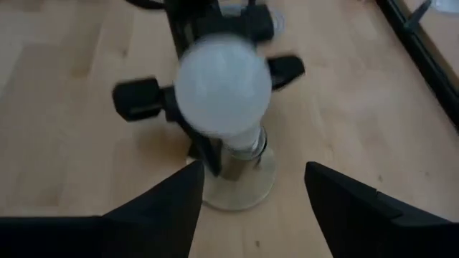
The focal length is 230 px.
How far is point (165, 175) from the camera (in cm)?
24.8
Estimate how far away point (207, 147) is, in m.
0.23
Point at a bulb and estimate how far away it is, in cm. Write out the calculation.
Location: (224, 84)
Edge pixels: (177, 74), (268, 103)
Span in the image = sqrt((268 - 177)^2 + (103 - 74)^2) = 96 px
True span ≈ 5.5 cm
Distance from the camera = focal length * true span / span in the image = 230 * 5.5 / 96 = 13.2 cm
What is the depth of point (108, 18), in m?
0.34
